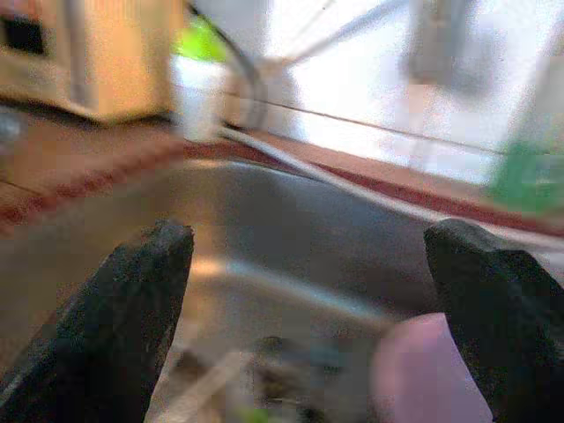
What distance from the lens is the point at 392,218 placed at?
1.043ft

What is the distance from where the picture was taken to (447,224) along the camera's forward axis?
0.092 metres

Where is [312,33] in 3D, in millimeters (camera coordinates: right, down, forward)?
(33, -191, 383)

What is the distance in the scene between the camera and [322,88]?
40.1 cm

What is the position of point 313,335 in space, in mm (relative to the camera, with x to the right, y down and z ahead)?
(30, 120, 332)

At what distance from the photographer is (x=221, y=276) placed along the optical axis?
0.372m

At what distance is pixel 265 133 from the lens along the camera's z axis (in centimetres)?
42.9

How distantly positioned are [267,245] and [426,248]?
0.282m

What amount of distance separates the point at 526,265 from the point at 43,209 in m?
0.261

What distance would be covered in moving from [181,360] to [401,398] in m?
0.171

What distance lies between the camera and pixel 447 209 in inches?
12.23

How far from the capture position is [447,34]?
340 mm

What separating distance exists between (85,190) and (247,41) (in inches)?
10.22

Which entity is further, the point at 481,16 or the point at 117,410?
the point at 481,16

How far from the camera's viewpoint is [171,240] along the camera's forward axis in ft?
0.271

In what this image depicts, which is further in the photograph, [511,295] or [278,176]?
[278,176]

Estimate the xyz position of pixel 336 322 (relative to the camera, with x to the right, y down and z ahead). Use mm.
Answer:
(53, 114, 346)

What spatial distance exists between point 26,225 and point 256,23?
316 millimetres

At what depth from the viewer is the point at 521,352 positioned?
63mm

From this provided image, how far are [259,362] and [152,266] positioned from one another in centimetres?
25.7

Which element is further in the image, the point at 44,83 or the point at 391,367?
the point at 44,83

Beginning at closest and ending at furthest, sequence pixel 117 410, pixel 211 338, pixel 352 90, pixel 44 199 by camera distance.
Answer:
pixel 117 410 → pixel 44 199 → pixel 211 338 → pixel 352 90

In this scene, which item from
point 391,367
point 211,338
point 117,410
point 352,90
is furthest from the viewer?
point 352,90
